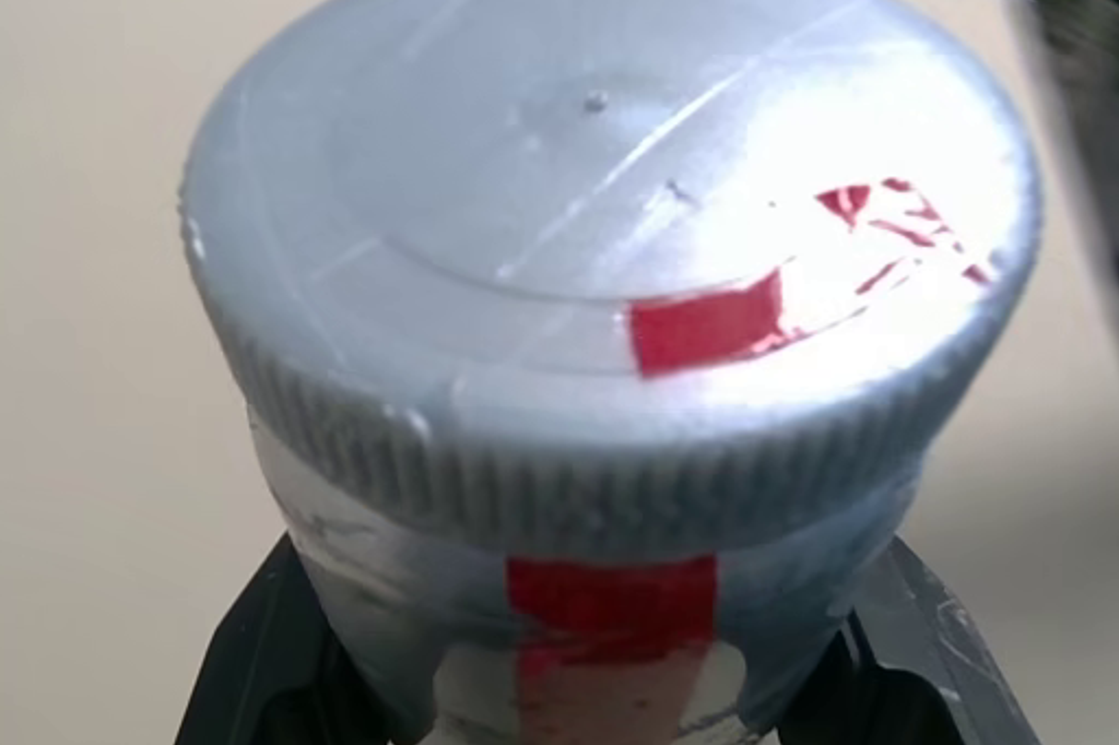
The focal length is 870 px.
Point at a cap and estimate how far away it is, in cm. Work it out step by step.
Position in the image: (606, 243)
Endpoints: (189, 246), (1034, 246)
Span in pixels = 1034 − 189 = 845 px
True span ≈ 5.6 cm
Depth = focal length × true span / span in pixels = 870 × 5.6 / 845 = 5.8 cm
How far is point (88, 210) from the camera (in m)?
0.421
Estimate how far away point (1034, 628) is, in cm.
29.5
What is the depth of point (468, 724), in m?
0.079
